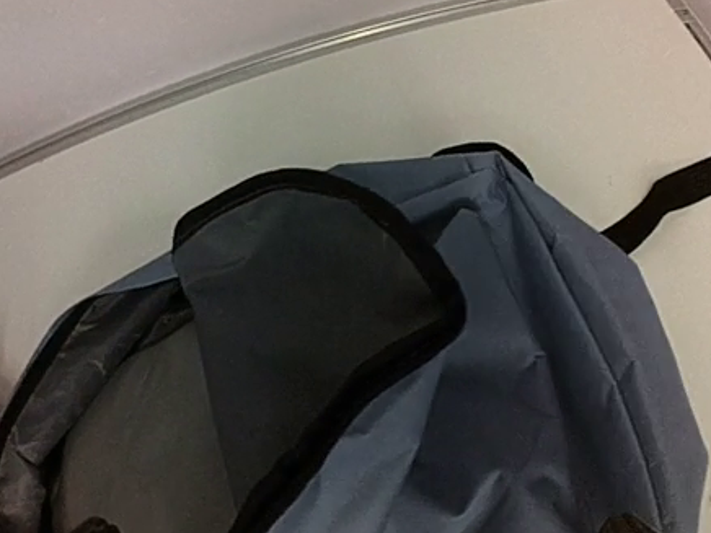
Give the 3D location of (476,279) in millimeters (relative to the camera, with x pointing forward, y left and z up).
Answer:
(305, -67, -7)

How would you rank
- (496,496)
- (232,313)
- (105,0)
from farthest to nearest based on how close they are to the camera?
(105,0)
(232,313)
(496,496)

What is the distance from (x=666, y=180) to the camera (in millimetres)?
351

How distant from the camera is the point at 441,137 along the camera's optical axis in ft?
1.336

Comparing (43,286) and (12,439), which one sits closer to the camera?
(12,439)

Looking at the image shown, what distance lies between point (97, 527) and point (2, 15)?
1.662 ft

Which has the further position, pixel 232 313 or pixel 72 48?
pixel 72 48

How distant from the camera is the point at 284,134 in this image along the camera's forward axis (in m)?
0.444

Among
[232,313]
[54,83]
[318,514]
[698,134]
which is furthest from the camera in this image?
[54,83]

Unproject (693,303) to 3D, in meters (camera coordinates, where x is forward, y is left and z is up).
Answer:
(0.312, -0.215, -0.024)

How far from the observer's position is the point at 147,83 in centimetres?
52.3

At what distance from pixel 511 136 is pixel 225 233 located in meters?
0.222

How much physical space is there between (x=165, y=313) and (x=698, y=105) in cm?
42.5

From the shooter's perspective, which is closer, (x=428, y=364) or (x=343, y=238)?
(x=428, y=364)

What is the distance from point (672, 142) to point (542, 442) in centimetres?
25.0

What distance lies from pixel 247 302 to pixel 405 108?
0.219 meters

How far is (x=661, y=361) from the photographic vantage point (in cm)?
25.2

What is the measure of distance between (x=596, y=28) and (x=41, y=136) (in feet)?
1.881

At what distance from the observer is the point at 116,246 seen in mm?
437

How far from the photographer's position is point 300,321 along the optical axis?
268 millimetres

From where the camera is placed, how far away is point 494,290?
298mm

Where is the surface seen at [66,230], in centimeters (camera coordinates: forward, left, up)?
(46.1, 26.1, 3.3)

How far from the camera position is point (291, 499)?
0.196 meters
